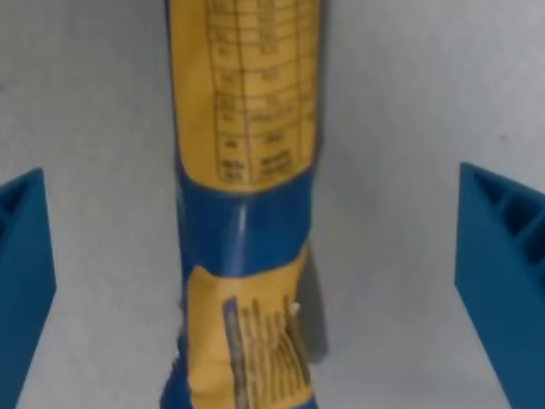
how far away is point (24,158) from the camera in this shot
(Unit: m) About 0.259 m from the camera.
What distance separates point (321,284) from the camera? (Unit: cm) 27.8 cm or so.
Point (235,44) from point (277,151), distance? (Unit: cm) I'd say 2.6 cm.
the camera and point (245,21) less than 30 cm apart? yep
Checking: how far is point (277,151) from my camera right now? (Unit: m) Maybe 0.224 m.
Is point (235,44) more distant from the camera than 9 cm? yep
